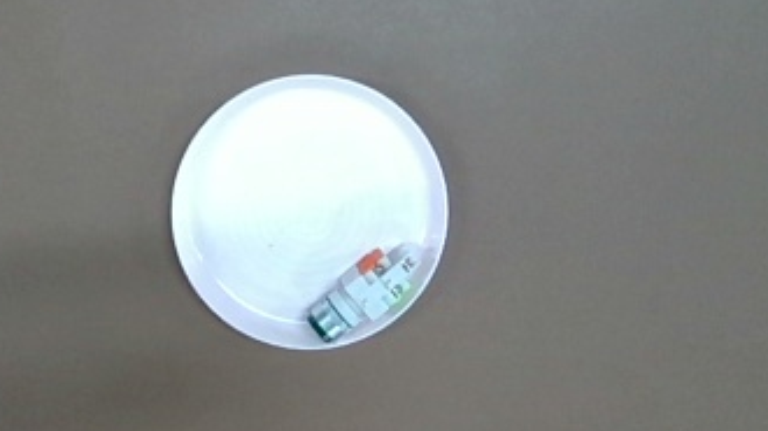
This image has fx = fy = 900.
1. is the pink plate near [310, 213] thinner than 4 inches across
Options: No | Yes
No
